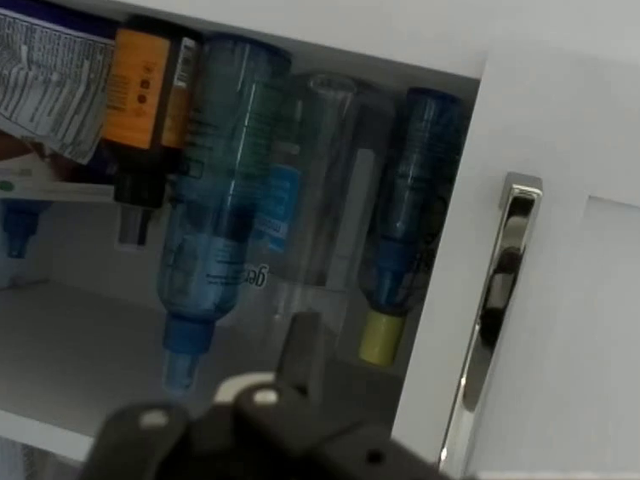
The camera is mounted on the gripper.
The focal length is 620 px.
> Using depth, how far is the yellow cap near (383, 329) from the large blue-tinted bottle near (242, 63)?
18.3 centimetres
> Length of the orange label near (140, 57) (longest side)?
5.7 centimetres
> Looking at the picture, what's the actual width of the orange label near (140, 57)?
2.8 centimetres
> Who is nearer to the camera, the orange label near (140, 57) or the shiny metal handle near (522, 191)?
the shiny metal handle
